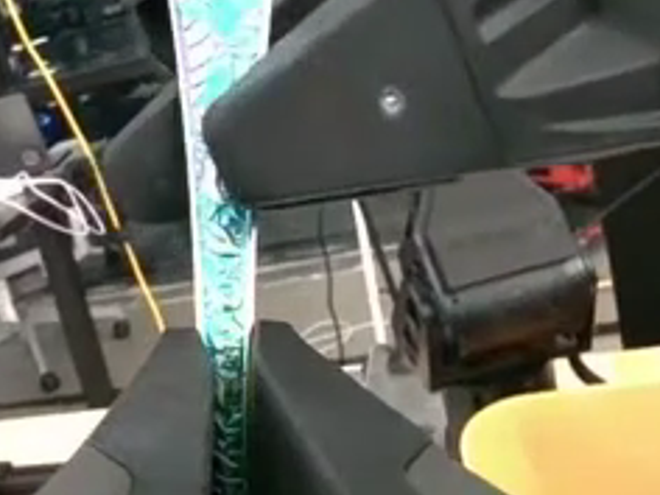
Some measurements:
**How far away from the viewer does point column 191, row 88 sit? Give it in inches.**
~4.3 in

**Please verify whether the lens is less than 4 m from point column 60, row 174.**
yes

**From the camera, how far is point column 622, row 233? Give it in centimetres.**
~85.1 cm

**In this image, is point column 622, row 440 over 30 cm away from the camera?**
yes

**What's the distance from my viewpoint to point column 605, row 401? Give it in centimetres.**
~43.8 cm

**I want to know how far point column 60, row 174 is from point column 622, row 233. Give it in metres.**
~1.441 m

